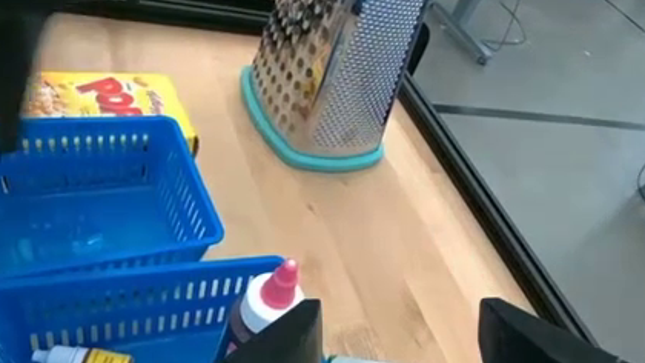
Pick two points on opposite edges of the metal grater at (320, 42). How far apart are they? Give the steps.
Real span ≈ 13.3 cm
Opposite edges: (266, 23), (404, 72)
Apparent span = sqrt((404 - 266)^2 + (72 - 23)^2) = 146 px
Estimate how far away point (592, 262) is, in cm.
196.7
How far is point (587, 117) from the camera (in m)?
2.847
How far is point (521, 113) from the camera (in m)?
2.607
